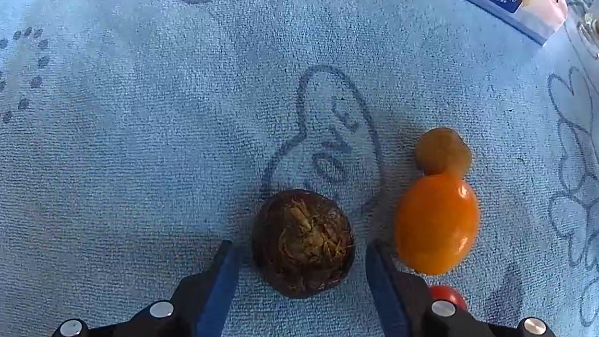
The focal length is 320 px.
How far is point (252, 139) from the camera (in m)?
0.141
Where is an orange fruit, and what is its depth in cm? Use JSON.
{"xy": [435, 222], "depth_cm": 11.5}
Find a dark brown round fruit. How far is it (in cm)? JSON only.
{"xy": [303, 243], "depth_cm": 11.0}
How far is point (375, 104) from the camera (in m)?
0.157
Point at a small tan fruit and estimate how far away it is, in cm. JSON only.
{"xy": [442, 151], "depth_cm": 13.5}
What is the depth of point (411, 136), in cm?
15.5
